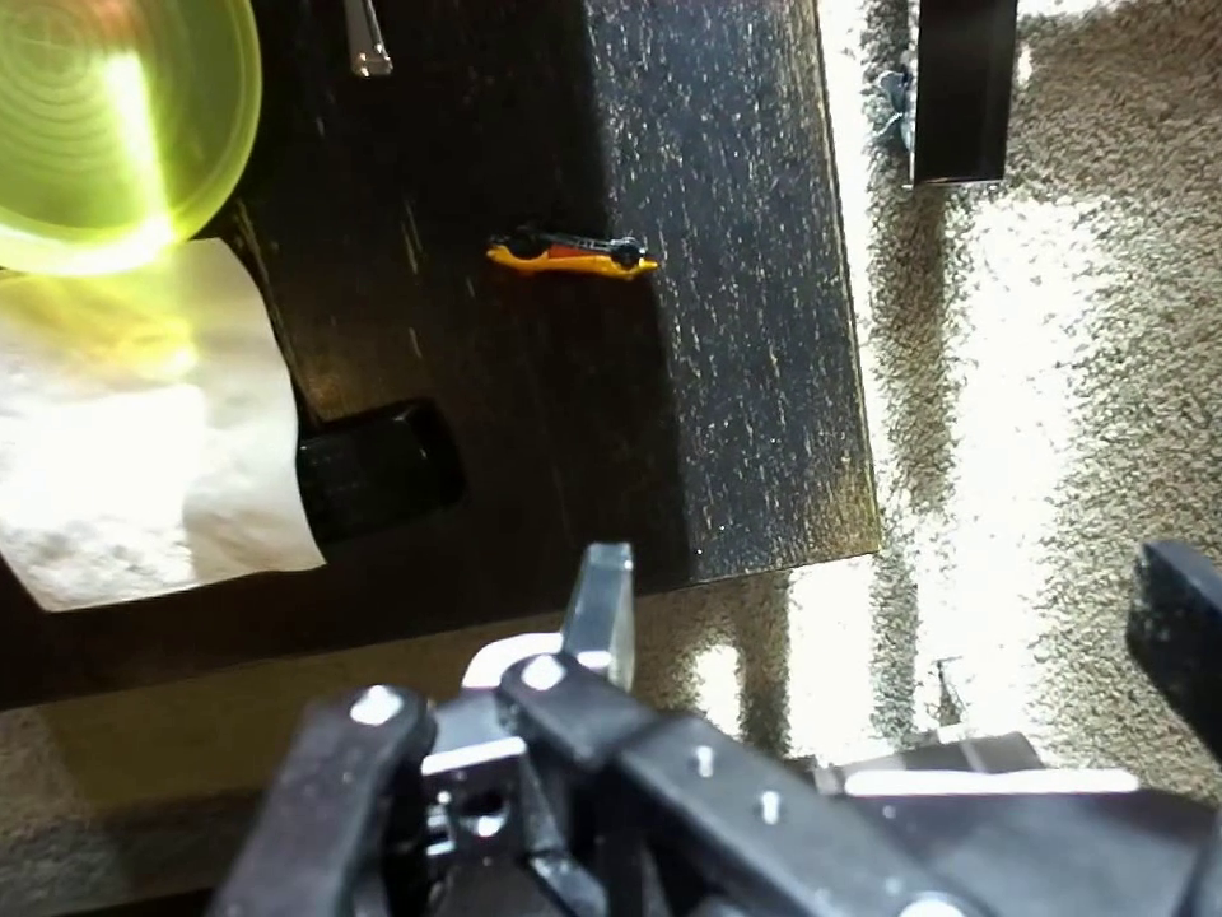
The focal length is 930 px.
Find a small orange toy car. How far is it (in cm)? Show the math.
Position in the image: (572, 260)
Edge pixels: (488, 248), (654, 258)
Apparent span = √((654 - 488)² + (258 - 248)²) = 166 px
Physical span ≈ 7.3 cm
Depth = focal length × physical span / apparent span = 930 × 7.3 / 166 = 40.9 cm
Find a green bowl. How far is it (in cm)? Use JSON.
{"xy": [68, 127], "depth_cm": 40.0}
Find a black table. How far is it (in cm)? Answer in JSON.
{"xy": [766, 420], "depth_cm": 46.3}
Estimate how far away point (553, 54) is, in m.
0.41
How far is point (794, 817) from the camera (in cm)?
8.3
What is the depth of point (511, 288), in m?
0.44
